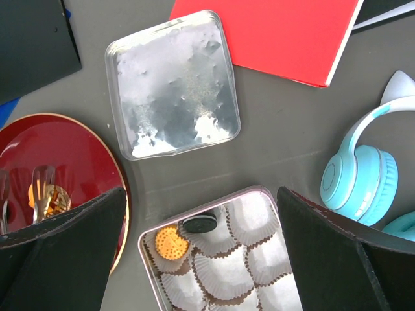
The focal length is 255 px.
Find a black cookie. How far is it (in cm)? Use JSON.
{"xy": [199, 223], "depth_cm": 33.0}
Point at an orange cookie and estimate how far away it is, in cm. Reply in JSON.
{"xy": [170, 242], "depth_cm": 35.8}
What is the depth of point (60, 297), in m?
0.081
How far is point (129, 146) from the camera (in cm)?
39.0
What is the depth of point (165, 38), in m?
0.372
